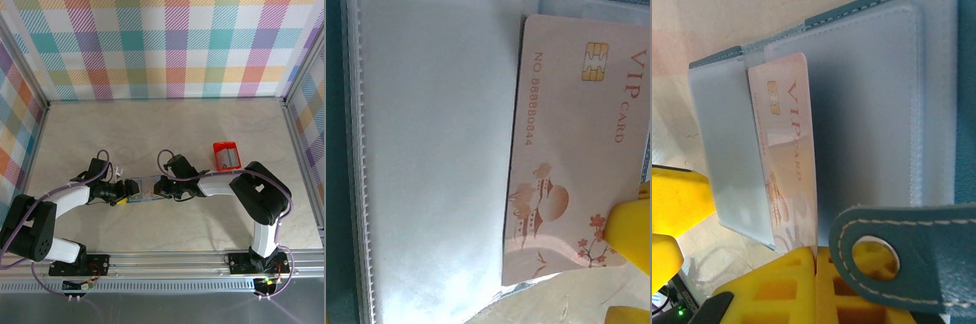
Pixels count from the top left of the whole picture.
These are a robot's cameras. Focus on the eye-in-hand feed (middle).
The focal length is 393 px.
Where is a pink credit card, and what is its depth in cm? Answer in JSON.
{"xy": [576, 139], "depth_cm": 12.2}
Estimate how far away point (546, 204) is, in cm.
12.6
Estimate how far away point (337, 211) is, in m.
0.09
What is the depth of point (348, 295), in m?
0.09
